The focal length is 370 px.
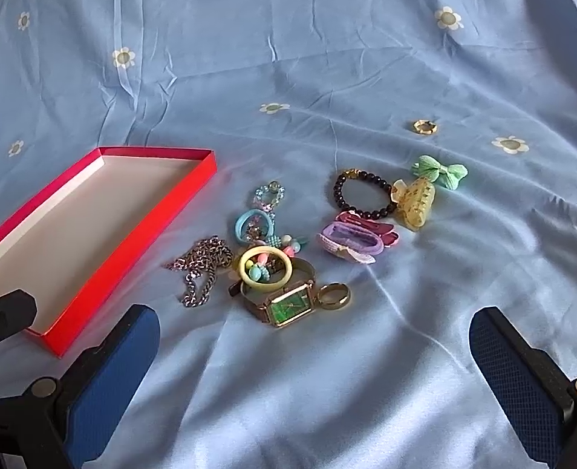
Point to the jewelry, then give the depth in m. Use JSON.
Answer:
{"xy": [273, 242], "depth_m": 0.308}

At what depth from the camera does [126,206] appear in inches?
15.83

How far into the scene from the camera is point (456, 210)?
0.299 metres

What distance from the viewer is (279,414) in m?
0.186

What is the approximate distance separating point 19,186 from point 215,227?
1.424ft

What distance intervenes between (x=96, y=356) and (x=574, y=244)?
31.6cm

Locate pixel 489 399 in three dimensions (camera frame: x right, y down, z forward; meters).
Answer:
(0.108, 0.094, 0.169)

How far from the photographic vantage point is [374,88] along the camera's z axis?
517mm

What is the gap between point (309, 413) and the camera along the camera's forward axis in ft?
0.605

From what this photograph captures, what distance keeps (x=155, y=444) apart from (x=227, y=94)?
536 millimetres

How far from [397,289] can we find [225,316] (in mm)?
120

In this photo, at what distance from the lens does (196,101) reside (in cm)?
59.1

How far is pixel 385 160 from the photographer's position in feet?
1.226

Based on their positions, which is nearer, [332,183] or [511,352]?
[511,352]

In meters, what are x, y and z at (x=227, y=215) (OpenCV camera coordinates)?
(-0.060, -0.018, 0.361)

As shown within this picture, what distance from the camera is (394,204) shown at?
32.3 centimetres

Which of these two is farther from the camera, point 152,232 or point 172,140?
point 172,140

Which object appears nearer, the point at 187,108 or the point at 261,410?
the point at 261,410
